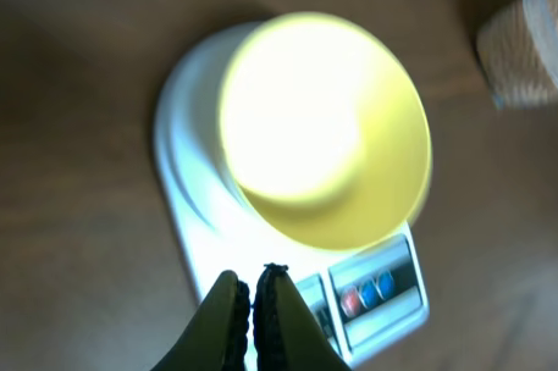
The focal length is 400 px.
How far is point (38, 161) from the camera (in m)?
0.215
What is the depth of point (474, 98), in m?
0.359
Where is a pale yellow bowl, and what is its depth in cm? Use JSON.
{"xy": [325, 136], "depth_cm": 23.7}
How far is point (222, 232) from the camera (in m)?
0.215
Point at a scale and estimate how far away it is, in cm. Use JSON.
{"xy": [360, 287], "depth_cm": 25.3}
